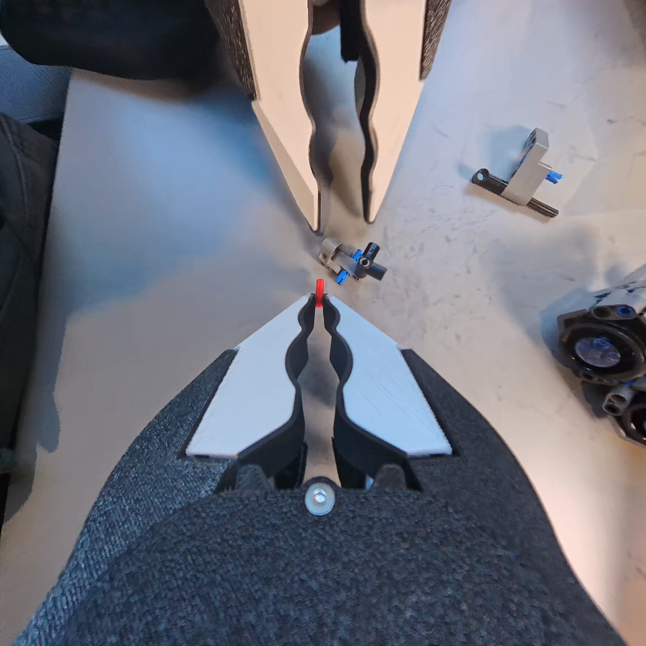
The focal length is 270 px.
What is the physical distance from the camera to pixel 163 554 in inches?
1.75

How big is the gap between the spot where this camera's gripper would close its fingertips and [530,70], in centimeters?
21.2

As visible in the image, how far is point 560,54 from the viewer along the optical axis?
185mm

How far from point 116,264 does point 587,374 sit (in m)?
0.277

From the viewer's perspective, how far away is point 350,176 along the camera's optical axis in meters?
0.175

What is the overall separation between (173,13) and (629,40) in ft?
1.000

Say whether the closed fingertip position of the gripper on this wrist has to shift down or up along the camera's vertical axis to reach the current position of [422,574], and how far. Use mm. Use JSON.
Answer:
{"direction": "down", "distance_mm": 54}

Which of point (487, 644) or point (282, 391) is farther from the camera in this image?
point (282, 391)

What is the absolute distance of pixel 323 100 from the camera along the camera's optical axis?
18.4 cm

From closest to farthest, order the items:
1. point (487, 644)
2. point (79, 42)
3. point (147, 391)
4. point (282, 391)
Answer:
point (487, 644), point (282, 391), point (147, 391), point (79, 42)

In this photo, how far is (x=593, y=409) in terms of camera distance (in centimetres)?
15.0

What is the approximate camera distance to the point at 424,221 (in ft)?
0.555

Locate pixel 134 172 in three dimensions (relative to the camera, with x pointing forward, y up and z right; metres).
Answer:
(0.178, 0.099, -0.124)

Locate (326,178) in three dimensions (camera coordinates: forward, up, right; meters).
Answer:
(0.175, 0.093, 0.002)

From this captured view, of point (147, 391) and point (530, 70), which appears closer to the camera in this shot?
point (147, 391)

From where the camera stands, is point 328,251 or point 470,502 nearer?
point 470,502

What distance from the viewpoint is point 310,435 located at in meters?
0.151

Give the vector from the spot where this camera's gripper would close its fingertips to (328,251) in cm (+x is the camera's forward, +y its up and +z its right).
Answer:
(0.6, 2.7, 0.3)

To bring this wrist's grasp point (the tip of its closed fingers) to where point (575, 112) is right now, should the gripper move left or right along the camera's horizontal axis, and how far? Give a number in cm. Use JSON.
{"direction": "right", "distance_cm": 16.6}

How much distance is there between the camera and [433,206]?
171mm

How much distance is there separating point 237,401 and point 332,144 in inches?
6.92

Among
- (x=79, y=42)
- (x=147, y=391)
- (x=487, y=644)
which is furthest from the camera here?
(x=79, y=42)

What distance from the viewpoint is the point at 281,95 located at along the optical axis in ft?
0.370

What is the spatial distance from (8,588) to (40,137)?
258mm

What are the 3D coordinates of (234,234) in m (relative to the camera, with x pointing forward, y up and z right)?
(0.170, 0.056, -0.055)

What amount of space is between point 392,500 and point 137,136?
247 millimetres

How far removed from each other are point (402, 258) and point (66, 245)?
0.690ft
